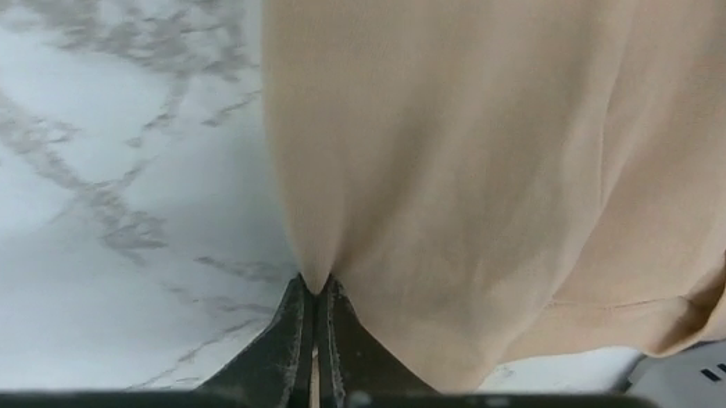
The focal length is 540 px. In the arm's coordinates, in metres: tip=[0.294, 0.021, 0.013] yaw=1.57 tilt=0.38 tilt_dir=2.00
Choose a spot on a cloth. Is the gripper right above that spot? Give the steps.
Cloth: at (518, 71)
Going straight down, the gripper lands at: (314, 288)
Gap right in the picture ~ 0.051 m
Gap up in the picture ~ 0.056 m
Picture right, in the arm's axes = (cos(yaw), sin(yaw)) = (cos(1.57), sin(1.57)) = (0.001, 1.000)
Picture up, in the arm's axes = (-sin(yaw), cos(yaw)) = (-1.000, 0.001)
Move = gap right * picture right + gap up * picture up = 0.051 * (0.001, 1.000) + 0.056 * (-1.000, 0.001) = (-0.056, 0.051) m
Goal = tip + move = (0.294, 0.021) + (-0.056, 0.051) = (0.238, 0.072) m
Length of the move = sqrt((-0.056)**2 + 0.051**2) = 0.076 m
Lined up (within 0.02 m)? 0.076 >= 0.02, so no
